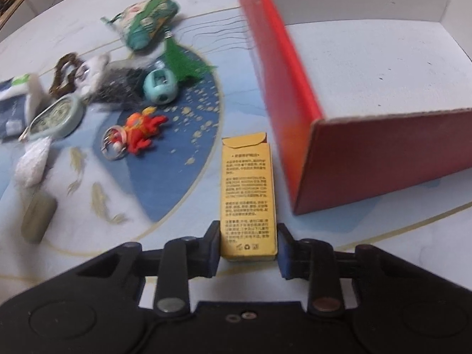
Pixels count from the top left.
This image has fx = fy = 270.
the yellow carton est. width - 1.1 in
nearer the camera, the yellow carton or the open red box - the yellow carton
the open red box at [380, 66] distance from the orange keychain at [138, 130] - 8.6 in
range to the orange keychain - 7.5 in
